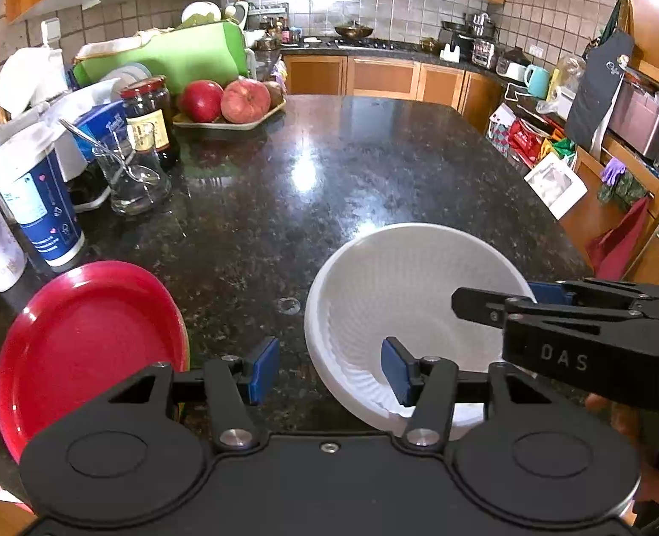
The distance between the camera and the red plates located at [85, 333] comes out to 0.185 m.
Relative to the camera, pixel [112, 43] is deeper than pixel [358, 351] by 0.235 m.
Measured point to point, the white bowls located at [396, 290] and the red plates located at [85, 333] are 0.226 m apart.
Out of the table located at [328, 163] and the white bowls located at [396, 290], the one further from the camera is the table.
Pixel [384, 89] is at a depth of 2.114 m.
